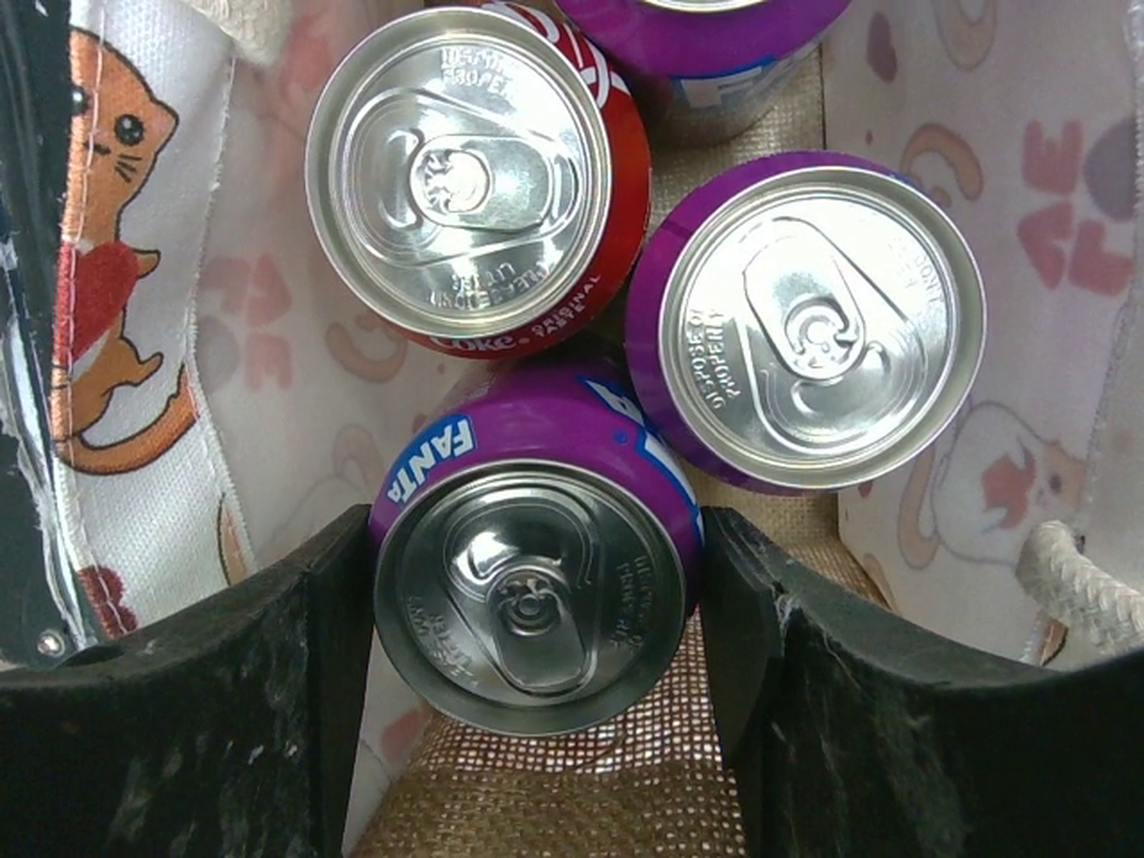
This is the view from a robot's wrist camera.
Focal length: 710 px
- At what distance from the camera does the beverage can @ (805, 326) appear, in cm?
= 12.0
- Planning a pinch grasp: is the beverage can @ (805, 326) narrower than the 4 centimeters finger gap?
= no
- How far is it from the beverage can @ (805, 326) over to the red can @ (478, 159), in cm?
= 6.2
